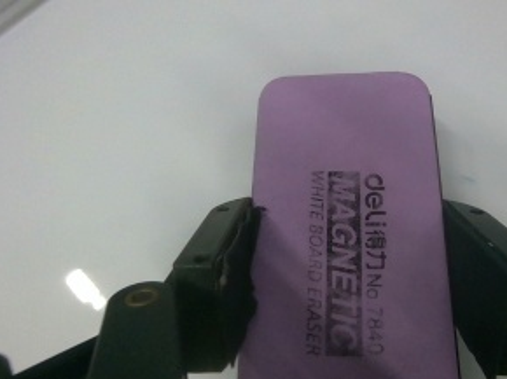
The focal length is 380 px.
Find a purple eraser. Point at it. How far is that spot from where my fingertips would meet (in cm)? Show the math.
Where the fingertips would meet: at (337, 231), depth: about 11.2 cm
Purple eraser: at (350, 348), depth: about 7.7 cm
Ahead = object depth - fingertip depth = 7.7 - 11.2 = -3.5 cm
Right of the fingertips: about 0.0 cm
Down from the fingertips: about 2.2 cm
Distance = sqrt(ahead^2 + right^2 + down^2) = sqrt((-3.5)^2 + 0.0^2 + 2.2^2) = 4.1 cm
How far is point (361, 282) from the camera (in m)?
0.081
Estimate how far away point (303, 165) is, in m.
0.090
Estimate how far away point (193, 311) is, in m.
0.068
